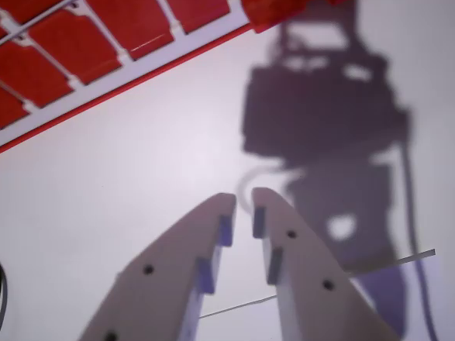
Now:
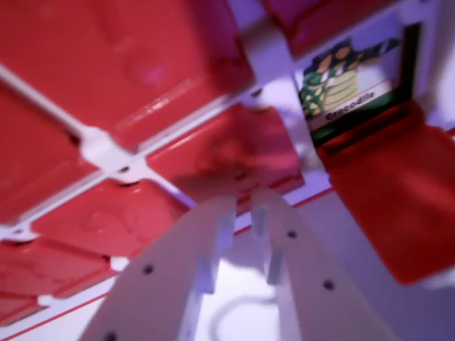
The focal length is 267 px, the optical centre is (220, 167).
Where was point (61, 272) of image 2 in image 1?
[141, 22]
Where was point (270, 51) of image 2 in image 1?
out of view
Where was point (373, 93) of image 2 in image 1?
out of view
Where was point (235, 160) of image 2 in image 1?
out of view
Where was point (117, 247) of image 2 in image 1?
[178, 7]
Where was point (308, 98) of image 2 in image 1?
out of view
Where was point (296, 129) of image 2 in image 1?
out of view
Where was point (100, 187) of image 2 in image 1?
out of view
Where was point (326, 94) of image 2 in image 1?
out of view
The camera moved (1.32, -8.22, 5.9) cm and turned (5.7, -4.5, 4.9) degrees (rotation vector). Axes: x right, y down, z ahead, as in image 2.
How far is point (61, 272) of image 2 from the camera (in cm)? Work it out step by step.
In image 1: (141, 22)
Lens distortion: small
Corrected for the turn = (141, 22) rotated by (-5.7, 4.5, -4.9) degrees = (156, 63)
Shift in y = 63 - 272 = -209 px
Pixels from centre = 63 - 167 = -104 px
Depth = (focal length * move down - pixels from centre * move ahead) / shift = (267 * (-8.22) - (-104) * 5.9) / (-209) = (-2194.74 - (-613.6)) / (-209) = -1581.14 / (-209) = 7.6 cm
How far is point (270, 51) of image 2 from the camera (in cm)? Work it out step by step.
In image 1: out of view, so can't triangulate
Estimated depth: about 4.0 cm
